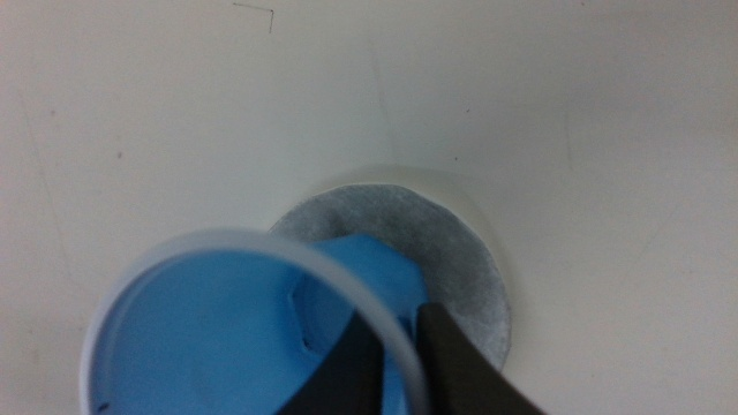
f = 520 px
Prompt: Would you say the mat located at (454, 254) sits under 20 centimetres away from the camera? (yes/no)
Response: Yes

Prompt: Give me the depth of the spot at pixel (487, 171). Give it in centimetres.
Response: 17

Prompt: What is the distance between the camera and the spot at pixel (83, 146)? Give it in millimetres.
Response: 196

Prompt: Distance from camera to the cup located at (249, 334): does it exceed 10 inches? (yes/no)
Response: No

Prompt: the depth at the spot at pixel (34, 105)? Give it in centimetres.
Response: 20

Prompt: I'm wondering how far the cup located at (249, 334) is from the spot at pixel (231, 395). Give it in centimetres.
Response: 2

